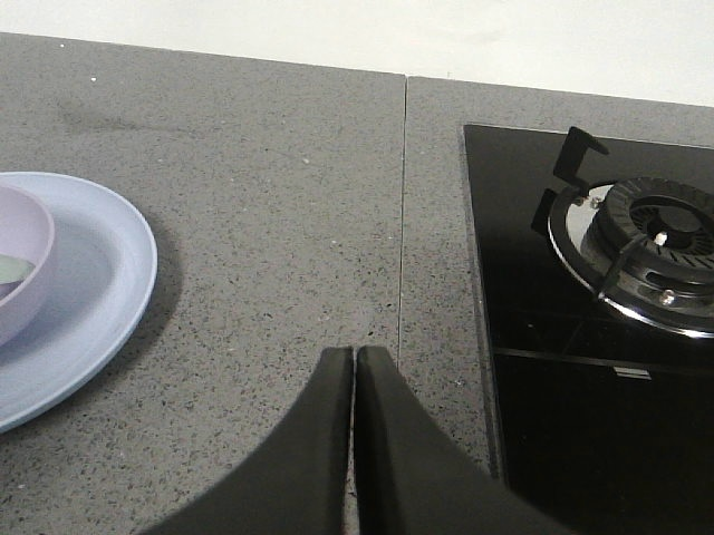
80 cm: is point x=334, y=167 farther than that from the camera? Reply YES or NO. NO
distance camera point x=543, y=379 35.1 cm
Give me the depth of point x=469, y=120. 58.8 cm
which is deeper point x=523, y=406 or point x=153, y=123 Point x=153, y=123
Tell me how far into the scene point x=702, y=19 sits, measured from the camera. 58.9 cm
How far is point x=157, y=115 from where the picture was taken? 55.6 cm
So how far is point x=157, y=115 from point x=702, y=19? 57.8 cm
